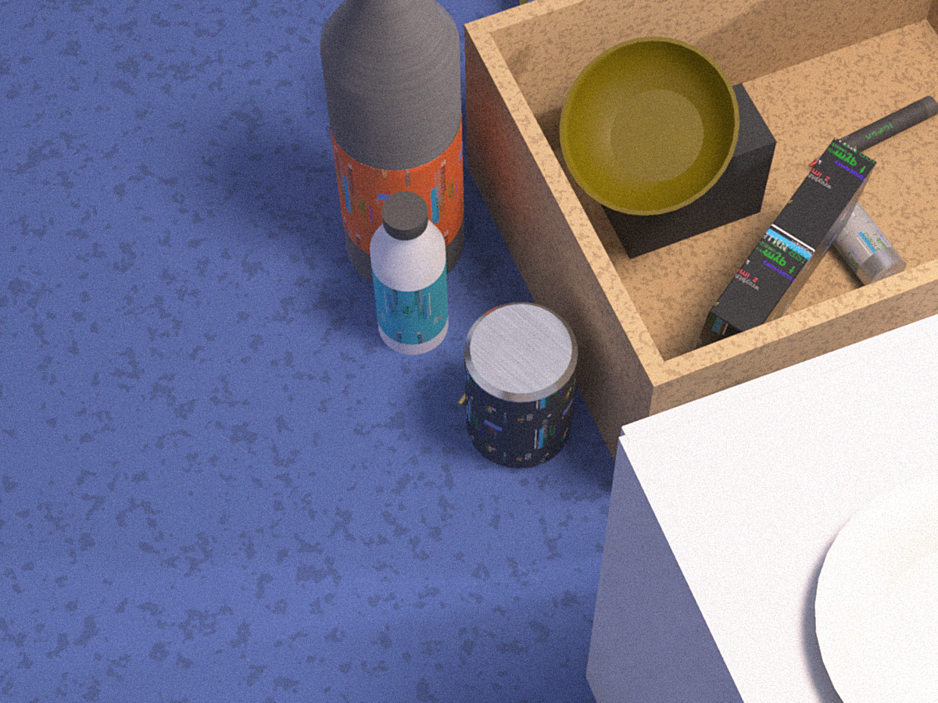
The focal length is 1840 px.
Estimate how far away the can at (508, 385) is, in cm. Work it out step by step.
Actual size ≈ 7.1 cm
Endpoints: (465, 385), (574, 385)
Size in pixels = 574 - 465 = 109 px
Depth = focal length · actual size / size in pixels = 1840 · 7.1 / 109 = 119.9 cm
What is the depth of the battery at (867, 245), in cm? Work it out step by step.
Actual size ≈ 3.3 cm
Endpoints: (847, 262), (883, 233)
Size in pixels = √((883 - 847)² + (262 - 233)²) = 46 px
Depth = focal length · actual size / size in pixels = 1840 · 3.3 / 46 = 132.0 cm
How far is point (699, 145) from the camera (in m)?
1.258
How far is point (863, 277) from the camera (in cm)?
131.5
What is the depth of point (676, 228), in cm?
133.3
